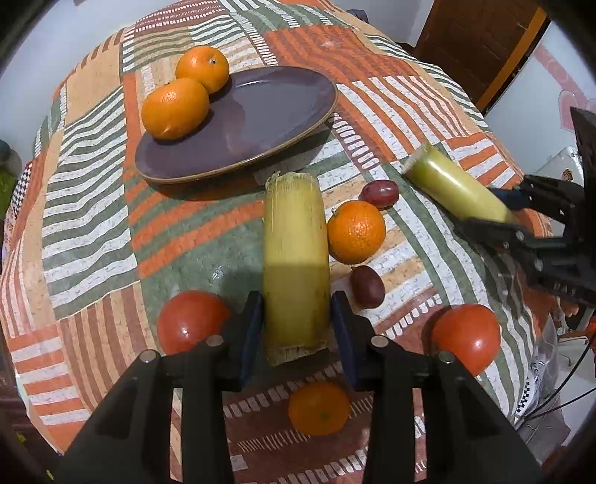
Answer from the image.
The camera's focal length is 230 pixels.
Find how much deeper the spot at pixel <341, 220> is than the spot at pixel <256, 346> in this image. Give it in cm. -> 4.0
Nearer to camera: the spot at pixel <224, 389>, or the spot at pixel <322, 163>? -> spot at pixel <224, 389>
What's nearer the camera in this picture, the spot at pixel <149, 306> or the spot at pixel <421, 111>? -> spot at pixel <149, 306>
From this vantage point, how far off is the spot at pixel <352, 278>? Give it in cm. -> 13.6
